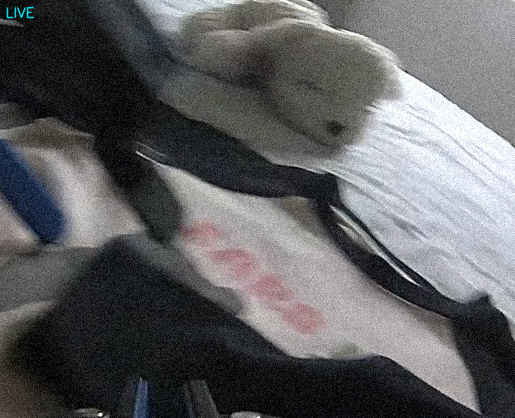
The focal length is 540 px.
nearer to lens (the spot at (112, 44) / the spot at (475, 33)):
spot at (112, 44)
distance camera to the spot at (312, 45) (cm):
52.5
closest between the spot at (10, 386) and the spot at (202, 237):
spot at (10, 386)
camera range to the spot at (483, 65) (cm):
224.4
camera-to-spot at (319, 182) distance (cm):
39.2
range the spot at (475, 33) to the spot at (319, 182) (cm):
223.3
